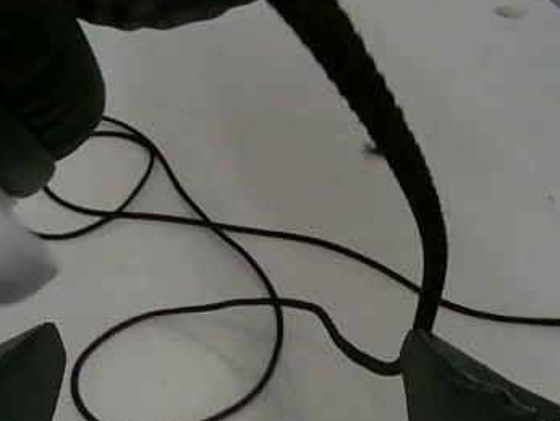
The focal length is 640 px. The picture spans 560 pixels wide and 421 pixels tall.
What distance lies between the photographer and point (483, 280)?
0.45 metres

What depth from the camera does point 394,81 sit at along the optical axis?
0.60 m

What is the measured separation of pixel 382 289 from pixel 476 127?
19.5 cm

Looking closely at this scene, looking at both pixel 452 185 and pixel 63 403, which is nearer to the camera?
pixel 63 403

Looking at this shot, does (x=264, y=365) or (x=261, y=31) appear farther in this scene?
(x=261, y=31)

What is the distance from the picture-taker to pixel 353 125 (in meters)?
0.56

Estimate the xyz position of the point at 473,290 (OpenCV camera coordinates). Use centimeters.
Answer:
(13.3, 5.6, 43.8)

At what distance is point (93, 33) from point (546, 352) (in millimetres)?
528

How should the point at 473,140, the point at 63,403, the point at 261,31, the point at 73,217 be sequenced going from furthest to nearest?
the point at 261,31, the point at 473,140, the point at 73,217, the point at 63,403

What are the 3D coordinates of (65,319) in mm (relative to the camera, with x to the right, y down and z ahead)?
(-148, 75, 426)

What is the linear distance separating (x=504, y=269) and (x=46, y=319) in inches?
12.69

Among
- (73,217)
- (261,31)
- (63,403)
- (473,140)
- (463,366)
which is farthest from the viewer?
(261,31)

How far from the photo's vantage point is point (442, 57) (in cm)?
62.5

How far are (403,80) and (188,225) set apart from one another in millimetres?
255

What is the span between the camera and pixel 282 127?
22.10 inches

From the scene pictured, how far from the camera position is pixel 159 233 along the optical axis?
1.572 ft

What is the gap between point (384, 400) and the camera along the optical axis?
0.38 metres

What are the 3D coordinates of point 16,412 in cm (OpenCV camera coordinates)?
(-5.1, 3.9, 11.7)

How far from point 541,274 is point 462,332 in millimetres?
79

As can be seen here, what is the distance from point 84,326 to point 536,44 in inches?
19.60

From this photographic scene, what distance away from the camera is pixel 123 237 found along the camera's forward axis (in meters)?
0.48

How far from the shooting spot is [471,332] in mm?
416

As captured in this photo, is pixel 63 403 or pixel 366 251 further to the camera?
pixel 366 251
